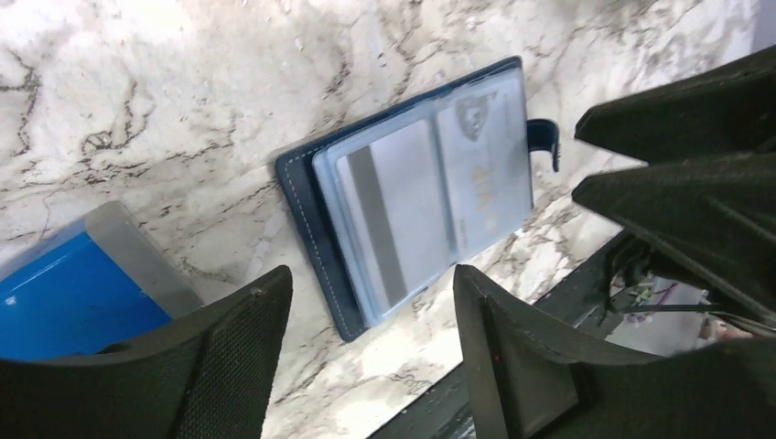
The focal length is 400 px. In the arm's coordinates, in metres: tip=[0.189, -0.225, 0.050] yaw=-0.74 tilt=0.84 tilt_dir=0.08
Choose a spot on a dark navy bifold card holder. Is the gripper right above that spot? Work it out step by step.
Dark navy bifold card holder: pixel (405, 187)
Going straight down, the gripper lands at: (325, 247)
Gap right in the picture ≈ 0.042 m
Gap up in the picture ≈ 0.022 m
Picture right, in the arm's axes = (cos(yaw), sin(yaw)) = (cos(-0.74), sin(-0.74)) = (0.738, -0.674)
Picture up, in the arm's axes = (-sin(yaw), cos(yaw)) = (0.674, 0.738)
Move = gap right * picture right + gap up * picture up = 0.042 * (0.738, -0.674) + 0.022 * (0.674, 0.738) = (0.046, -0.012) m
New position = tip + move = (0.189, -0.225) + (0.046, -0.012) = (0.235, -0.237) m
Distance to move = sqrt(0.046^2 + (-0.012)^2) = 0.048 m
Lined up (within 0.02 m)? 0.048 >= 0.02, so no
